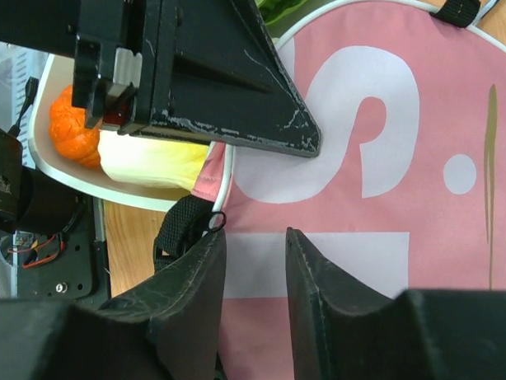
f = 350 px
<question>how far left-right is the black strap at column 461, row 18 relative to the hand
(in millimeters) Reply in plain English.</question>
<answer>Lining my fingers up with the black strap at column 461, row 18 takes a sideways move of 122 millimeters to the right.</answer>
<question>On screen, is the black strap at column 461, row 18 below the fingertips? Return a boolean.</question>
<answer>False.</answer>
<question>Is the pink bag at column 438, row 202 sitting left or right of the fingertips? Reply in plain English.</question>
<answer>The pink bag at column 438, row 202 is positioned to the gripper's right.</answer>
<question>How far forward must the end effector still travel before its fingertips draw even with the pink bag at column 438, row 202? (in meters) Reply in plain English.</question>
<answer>To be level with the pink bag at column 438, row 202, the gripper must still advance 0.04 meters.</answer>
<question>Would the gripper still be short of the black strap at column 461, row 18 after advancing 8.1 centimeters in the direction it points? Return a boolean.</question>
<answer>true</answer>
